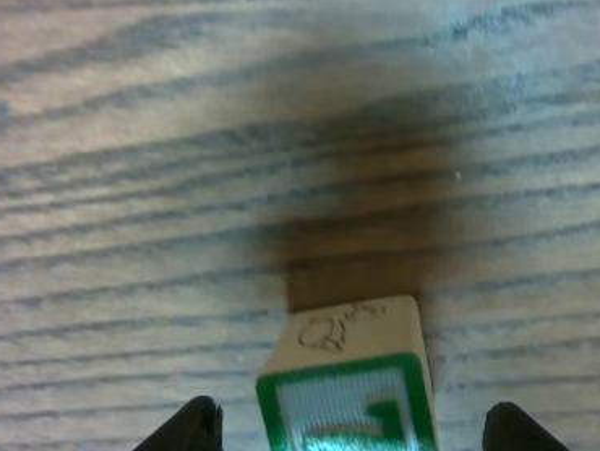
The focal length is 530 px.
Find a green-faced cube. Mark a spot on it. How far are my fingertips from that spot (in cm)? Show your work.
Where the fingertips would meet: at (365, 428), depth ~ 9.5 cm
Green-faced cube: at (344, 390), depth ~ 9.1 cm
Ahead = object depth - fingertip depth = 9.1 - 9.5 = -0.4 cm
Right of the fingertips ~ -0.4 cm
Down from the fingertips ~ -0.8 cm
Total distance = sqrt(ahead**2 + right**2 + down**2) = sqrt((-0.4)**2 + (-0.4)**2 + (-0.8)**2) = 1.0 cm
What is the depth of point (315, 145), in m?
0.11
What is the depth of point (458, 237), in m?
0.12
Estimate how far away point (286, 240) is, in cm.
11.8
